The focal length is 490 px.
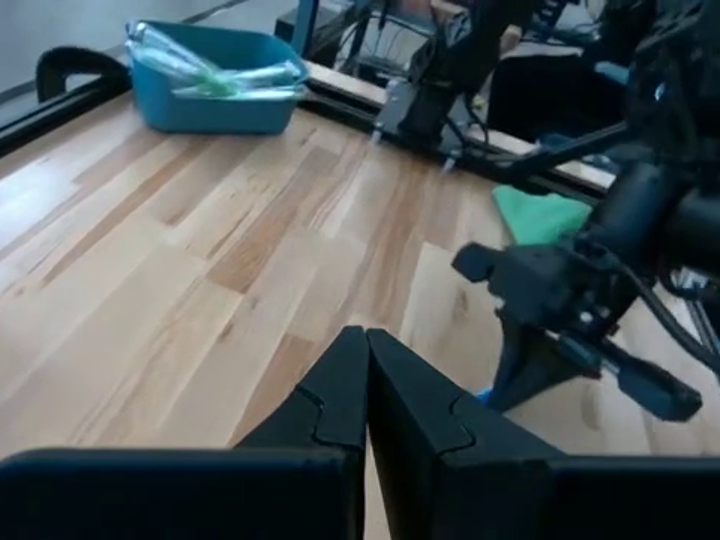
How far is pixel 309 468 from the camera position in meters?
0.035

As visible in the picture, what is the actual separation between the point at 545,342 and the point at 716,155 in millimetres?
150

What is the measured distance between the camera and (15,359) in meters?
0.299

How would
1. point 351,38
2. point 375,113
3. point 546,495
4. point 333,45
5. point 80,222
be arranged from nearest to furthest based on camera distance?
point 546,495, point 80,222, point 375,113, point 333,45, point 351,38

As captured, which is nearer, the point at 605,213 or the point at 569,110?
the point at 605,213

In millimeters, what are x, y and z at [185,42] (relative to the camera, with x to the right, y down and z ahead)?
(-223, -289, 600)

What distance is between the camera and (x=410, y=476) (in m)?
0.070

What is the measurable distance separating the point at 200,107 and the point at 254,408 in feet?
1.197

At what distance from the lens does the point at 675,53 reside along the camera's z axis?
0.299 metres

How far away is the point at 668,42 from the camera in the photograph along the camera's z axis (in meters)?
0.303

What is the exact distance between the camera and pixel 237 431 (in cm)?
31.4

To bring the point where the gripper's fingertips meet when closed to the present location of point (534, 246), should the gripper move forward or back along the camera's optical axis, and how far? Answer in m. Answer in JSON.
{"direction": "forward", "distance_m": 0.223}

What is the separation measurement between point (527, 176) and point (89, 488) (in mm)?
712

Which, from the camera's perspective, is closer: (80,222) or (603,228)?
(603,228)

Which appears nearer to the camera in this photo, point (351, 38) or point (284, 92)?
point (284, 92)

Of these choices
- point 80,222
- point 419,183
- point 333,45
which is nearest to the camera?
point 80,222

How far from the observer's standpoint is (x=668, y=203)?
30.9cm

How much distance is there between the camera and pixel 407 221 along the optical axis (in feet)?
1.838

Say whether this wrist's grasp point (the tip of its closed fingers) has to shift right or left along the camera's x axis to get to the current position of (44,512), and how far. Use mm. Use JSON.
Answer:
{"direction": "left", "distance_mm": 24}

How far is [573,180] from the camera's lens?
28.51 inches

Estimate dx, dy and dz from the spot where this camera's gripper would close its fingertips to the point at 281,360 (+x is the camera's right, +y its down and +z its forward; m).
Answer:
(-0.062, 0.049, 0.256)

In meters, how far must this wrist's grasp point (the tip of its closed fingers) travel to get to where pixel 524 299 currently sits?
0.228

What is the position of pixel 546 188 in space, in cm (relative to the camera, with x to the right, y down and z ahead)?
(25.5, -11.3, 69.2)

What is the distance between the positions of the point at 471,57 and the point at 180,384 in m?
0.500

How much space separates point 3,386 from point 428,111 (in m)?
0.569

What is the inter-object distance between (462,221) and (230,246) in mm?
289

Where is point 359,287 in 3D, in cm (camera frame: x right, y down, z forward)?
(-0.2, 1.6, 45.4)
